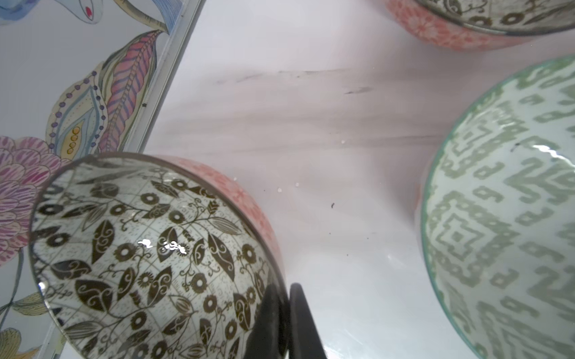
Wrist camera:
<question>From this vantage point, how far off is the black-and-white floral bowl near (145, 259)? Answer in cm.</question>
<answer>12.7 centimeters.</answer>
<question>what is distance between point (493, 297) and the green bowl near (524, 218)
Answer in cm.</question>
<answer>4.5 centimeters.</answer>
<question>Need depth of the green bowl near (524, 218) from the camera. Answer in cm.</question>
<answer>12.5 centimeters.</answer>
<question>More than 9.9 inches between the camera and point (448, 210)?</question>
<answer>No.</answer>
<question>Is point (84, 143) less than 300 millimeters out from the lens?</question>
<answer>Yes.</answer>
